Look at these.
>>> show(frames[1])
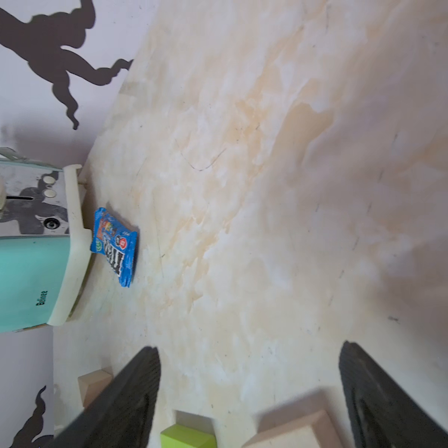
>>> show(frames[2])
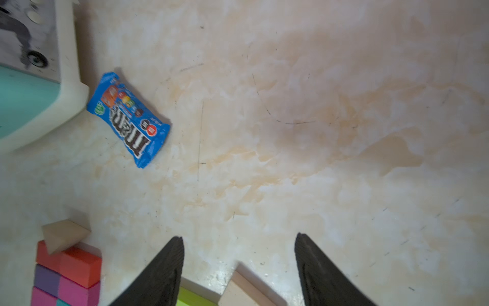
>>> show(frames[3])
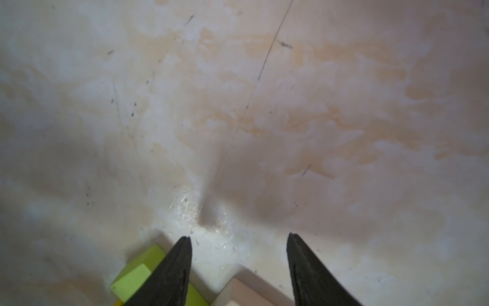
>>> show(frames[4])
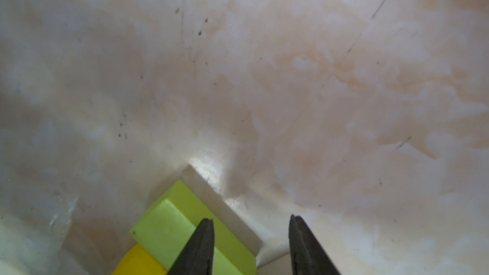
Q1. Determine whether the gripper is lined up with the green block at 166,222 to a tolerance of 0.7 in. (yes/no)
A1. no

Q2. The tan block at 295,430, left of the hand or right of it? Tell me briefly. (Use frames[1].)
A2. Easy: right.

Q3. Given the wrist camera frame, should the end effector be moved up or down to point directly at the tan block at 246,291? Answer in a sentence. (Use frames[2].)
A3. Nudge it down.

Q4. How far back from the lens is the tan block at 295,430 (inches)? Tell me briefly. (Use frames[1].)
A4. 5.0 in.

